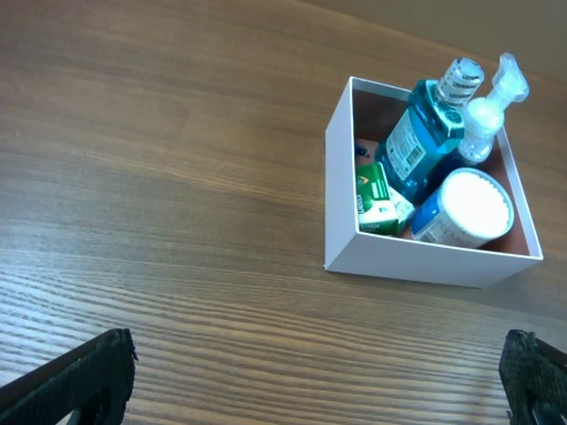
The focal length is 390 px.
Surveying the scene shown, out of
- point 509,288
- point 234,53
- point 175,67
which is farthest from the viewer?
point 234,53

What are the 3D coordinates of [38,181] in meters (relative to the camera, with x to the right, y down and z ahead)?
(-0.229, -0.029, 0.380)

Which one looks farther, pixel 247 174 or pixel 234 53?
pixel 234 53

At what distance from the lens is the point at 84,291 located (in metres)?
0.340

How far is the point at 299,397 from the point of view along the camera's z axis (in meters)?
0.329

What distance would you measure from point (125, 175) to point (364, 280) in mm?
265

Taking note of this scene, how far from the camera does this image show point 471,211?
0.364 m

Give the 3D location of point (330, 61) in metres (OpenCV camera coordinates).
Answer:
(0.069, -0.218, 0.551)

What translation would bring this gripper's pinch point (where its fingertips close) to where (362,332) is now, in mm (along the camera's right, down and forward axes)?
(69, 83, 272)

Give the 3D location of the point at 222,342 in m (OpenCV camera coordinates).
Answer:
(-0.052, 0.114, 0.340)

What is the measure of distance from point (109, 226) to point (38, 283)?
0.072m

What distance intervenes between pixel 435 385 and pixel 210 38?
0.498 metres

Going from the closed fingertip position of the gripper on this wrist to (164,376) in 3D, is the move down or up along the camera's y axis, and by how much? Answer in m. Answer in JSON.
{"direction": "down", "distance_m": 0.099}

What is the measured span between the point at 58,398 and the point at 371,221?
30.9 centimetres

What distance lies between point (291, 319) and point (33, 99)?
351 mm

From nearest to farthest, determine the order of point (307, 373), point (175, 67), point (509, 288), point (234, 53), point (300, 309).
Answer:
point (307, 373) → point (300, 309) → point (509, 288) → point (175, 67) → point (234, 53)

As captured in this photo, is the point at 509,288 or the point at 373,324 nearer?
the point at 373,324

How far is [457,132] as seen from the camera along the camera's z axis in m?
0.340

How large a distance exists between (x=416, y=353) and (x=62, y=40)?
527 millimetres

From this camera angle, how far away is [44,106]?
1.382 ft

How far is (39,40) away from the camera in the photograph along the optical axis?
1.521ft

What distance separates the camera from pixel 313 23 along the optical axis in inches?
23.14

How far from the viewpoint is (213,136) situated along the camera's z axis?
44.6 centimetres

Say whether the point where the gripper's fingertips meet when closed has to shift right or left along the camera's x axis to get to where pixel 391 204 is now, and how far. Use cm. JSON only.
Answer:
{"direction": "right", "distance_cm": 10.0}

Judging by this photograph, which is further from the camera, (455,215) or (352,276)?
(352,276)

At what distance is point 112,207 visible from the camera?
382 mm

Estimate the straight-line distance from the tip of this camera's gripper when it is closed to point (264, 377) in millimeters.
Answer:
262
